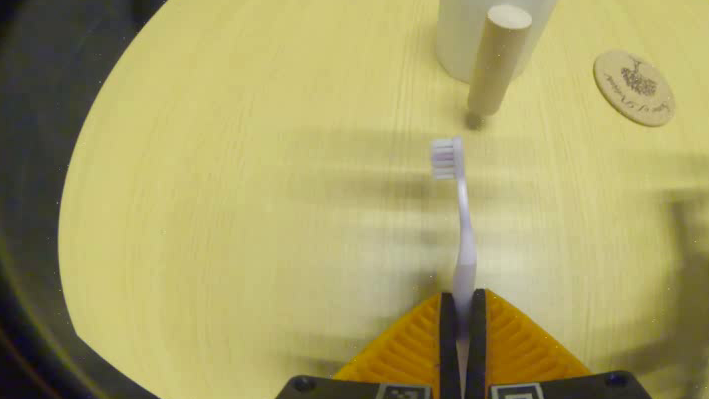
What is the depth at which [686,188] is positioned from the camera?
0.484 feet

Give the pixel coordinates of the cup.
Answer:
[494,7]

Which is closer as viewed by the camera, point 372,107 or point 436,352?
point 436,352

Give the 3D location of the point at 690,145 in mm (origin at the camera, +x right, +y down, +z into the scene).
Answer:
(284, -45, 155)

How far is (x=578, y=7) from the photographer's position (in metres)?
0.218

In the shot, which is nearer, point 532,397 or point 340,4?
point 532,397

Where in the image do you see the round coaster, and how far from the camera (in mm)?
(634,87), 181 mm

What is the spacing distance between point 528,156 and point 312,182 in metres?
0.143

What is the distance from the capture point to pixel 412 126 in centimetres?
20.5

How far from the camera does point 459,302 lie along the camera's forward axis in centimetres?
13.2

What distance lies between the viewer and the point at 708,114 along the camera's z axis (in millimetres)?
157

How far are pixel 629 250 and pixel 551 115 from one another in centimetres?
12.6

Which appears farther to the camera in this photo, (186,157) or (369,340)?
(186,157)

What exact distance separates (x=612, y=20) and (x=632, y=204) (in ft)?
0.823

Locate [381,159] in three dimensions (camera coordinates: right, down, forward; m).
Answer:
(0.017, -0.029, 0.202)

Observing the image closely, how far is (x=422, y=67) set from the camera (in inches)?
8.61

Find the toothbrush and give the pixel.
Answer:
[461, 216]

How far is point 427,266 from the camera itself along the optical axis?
175 mm

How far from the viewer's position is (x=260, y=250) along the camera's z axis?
0.198 metres

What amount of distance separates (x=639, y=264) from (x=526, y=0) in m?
0.208

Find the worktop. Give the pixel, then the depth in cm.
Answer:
[213,198], 21.8 cm
